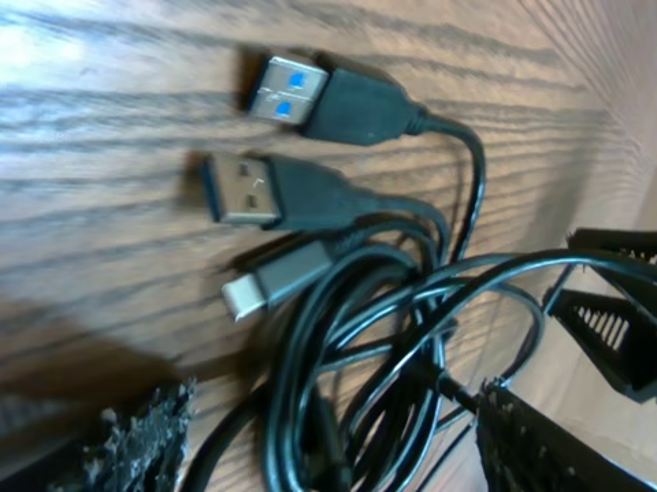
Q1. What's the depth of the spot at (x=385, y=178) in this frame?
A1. 13.0 centimeters.

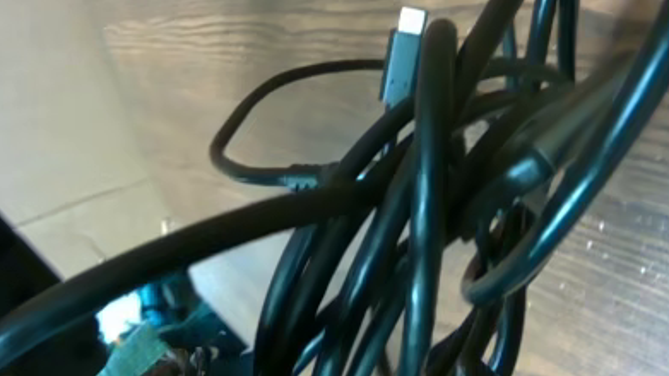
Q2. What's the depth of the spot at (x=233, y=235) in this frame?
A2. 7.9 centimeters.

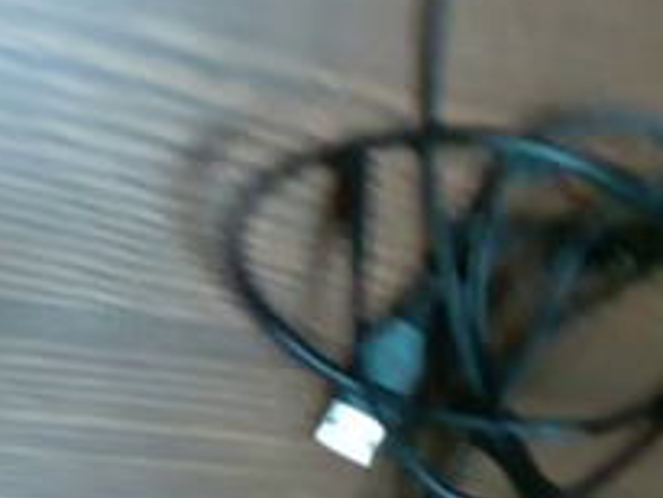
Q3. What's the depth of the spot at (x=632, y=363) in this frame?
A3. 35.7 centimeters.

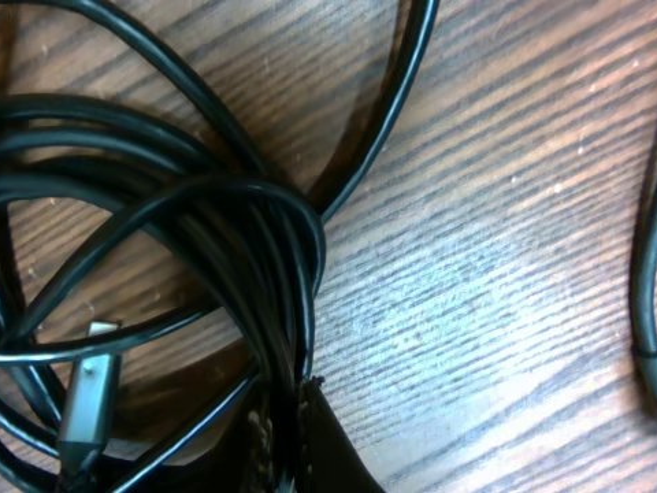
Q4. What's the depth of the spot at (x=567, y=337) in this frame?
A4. 11.8 centimeters.

